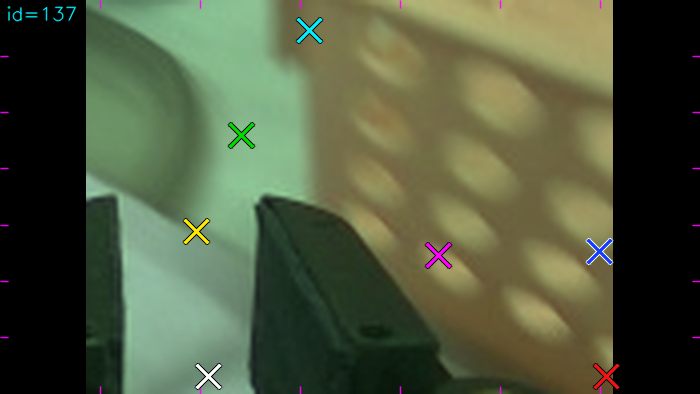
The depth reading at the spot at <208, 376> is 16 cm.
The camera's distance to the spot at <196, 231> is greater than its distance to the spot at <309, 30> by 6 cm.
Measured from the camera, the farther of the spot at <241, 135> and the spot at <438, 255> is the spot at <241, 135>.
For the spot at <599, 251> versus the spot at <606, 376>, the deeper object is the spot at <606, 376>.
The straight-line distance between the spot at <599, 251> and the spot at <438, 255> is 3 cm.
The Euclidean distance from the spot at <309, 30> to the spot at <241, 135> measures 8 cm.
